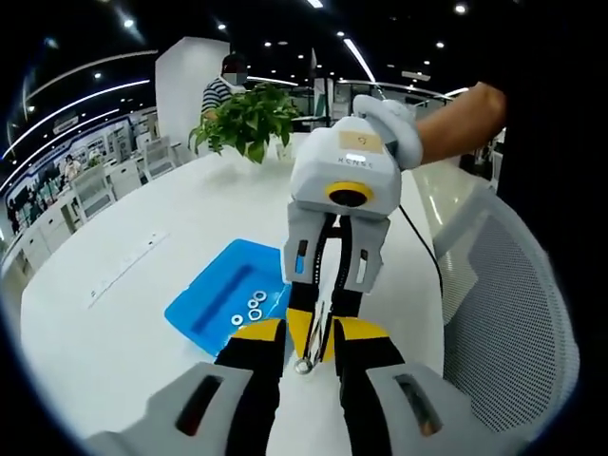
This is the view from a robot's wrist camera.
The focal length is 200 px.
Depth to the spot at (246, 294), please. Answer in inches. about 10.7 inches
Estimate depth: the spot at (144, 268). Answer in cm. about 30.1 centimetres
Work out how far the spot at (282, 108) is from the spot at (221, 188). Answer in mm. about 342 millimetres
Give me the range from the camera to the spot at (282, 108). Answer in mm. about 595 millimetres
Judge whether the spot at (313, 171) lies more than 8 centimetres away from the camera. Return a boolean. true
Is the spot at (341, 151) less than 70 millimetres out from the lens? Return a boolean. false
